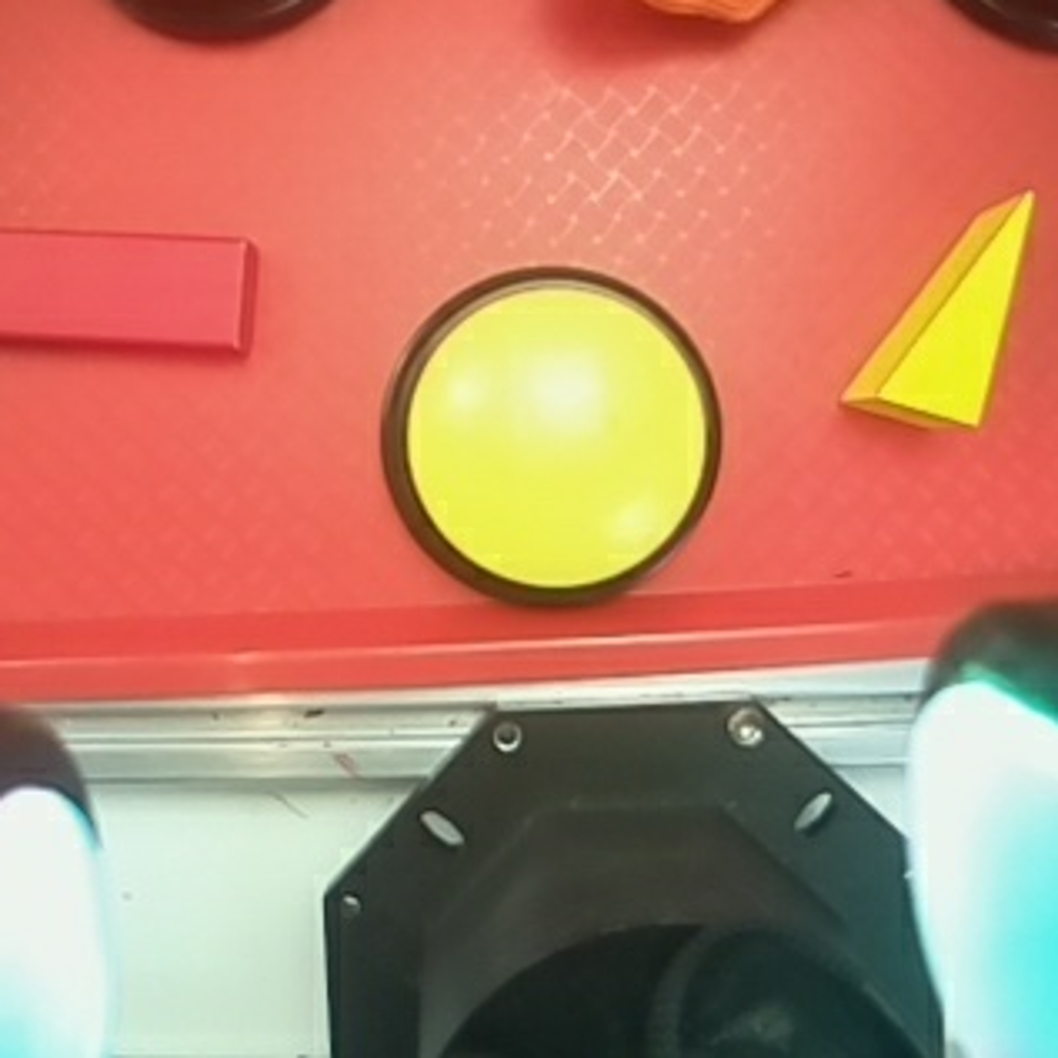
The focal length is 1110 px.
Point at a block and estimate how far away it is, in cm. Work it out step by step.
Pixel: (81, 292)
Endpoints: (77, 344), (82, 234)
Span in the image = √((82 - 77)² + (344 - 234)²) = 110 px
Real span ≈ 2.9 cm
Depth = focal length × real span / span in the image = 1110 × 2.9 / 110 = 29.3 cm
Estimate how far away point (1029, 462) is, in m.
0.290
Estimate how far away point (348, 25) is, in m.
0.293
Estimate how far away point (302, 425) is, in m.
0.287
